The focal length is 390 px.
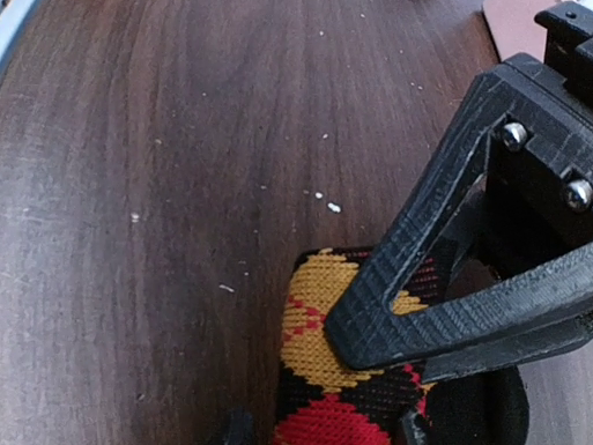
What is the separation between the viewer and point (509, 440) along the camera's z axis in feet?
0.39

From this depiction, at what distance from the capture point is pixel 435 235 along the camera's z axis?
0.282ft

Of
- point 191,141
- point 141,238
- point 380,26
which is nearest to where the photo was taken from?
point 141,238

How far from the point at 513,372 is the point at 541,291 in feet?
0.30

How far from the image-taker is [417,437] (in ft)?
0.24

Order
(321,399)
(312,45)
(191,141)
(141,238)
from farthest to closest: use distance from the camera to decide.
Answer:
1. (312,45)
2. (191,141)
3. (141,238)
4. (321,399)

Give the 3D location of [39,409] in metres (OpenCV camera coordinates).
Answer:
(-0.064, 0.047, 0.076)

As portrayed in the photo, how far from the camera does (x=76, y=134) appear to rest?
0.11 m

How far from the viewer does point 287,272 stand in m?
0.12

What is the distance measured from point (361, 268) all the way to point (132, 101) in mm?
95

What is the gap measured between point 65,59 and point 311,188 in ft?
0.34

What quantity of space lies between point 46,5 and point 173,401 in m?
0.15

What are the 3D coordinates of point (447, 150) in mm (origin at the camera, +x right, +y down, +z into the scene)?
(36, -17, 88)

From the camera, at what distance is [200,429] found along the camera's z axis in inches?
3.62

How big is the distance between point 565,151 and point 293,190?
0.09m

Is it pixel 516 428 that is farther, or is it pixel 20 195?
pixel 516 428

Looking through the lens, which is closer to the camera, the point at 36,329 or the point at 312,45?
the point at 36,329

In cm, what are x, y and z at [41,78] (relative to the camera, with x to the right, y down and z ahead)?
(-8.9, -4.9, 11.0)

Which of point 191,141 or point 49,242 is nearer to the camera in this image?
point 49,242

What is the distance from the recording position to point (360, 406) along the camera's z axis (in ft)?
0.26

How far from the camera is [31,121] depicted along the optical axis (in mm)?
103

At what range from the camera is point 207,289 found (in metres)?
0.11

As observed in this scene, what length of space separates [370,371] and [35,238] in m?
0.09
